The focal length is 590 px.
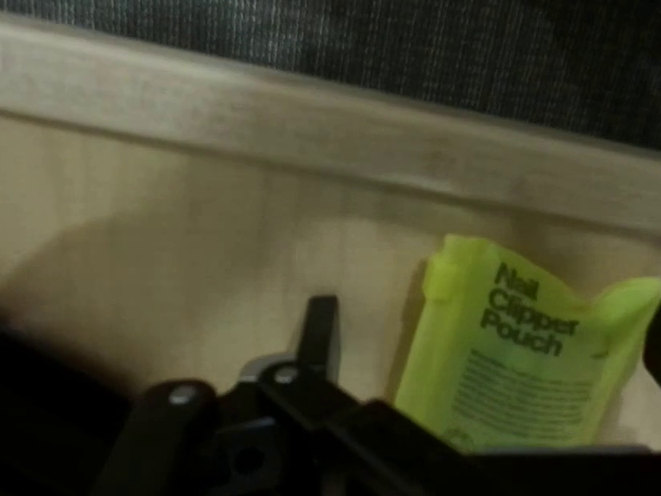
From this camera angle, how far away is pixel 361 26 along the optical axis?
29.65 inches

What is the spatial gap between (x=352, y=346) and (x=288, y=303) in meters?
0.02

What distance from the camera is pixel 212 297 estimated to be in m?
0.15

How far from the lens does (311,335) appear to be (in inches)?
5.31

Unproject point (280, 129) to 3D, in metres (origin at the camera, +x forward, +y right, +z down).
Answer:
(0.132, -0.011, -0.026)

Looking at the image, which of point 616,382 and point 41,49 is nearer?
point 41,49

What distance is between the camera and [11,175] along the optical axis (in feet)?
0.46

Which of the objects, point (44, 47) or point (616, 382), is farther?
point (616, 382)

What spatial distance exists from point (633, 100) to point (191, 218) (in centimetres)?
81.8

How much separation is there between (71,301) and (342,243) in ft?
0.23

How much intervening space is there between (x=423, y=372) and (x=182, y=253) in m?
0.07

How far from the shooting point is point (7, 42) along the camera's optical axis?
12.6 centimetres

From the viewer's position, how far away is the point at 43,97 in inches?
5.15

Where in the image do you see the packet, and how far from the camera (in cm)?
(525,365), 13.8 cm

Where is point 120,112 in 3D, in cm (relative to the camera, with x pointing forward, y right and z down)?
(13.2, -4.5, -2.9)

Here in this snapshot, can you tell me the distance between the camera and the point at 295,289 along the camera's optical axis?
15.1cm

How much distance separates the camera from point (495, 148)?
0.433 ft
